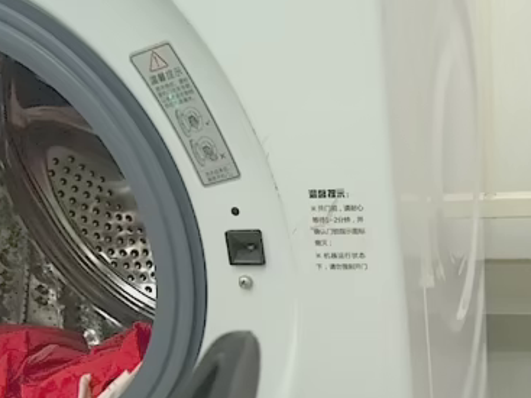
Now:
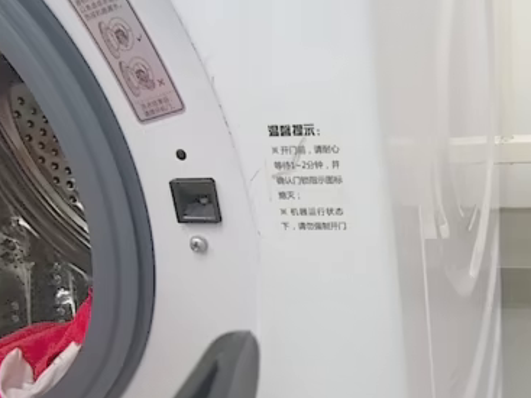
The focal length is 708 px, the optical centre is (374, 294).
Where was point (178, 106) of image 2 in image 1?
[235, 174]
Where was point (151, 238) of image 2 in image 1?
[206, 277]
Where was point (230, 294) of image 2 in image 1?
[269, 323]
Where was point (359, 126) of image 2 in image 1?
[380, 190]
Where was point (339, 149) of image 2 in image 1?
[363, 208]
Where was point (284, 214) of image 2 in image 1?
[318, 258]
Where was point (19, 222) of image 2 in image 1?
[50, 269]
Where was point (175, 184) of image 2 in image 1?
[229, 234]
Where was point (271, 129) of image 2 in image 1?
[311, 192]
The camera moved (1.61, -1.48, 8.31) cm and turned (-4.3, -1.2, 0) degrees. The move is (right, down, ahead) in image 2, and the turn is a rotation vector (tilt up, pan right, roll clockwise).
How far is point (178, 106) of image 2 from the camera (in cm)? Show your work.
Same point in image 1: (235, 174)
Lens distortion: small
With the camera's turn undone = (235, 174) rotated by (4.3, 1.2, 0) degrees = (248, 119)
Shift in x = 248 - 178 = 70 px
Pixels from centre = 248 - 374 = -126 px
Depth = (focal length * move right - pixels from centre * move ahead) / shift = (708 * 1.61 - (-126) * 8.31) / 70 = (1139.88 - (-1047.06)) / 70 = 2186.94 / 70 = 31.2 cm
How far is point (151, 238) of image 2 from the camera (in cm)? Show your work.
Same point in image 1: (206, 277)
Lens distortion: small
With the camera's turn undone = (206, 277) rotated by (4.3, 1.2, 0) degrees = (221, 224)
Shift in x = 221 - 151 = 70 px
Pixels from centre = 221 - 374 = -153 px
Depth = (focal length * move right - pixels from centre * move ahead) / shift = (708 * 1.61 - (-153) * 8.31) / 70 = (1139.88 - (-1271.43)) / 70 = 2411.31 / 70 = 34.4 cm
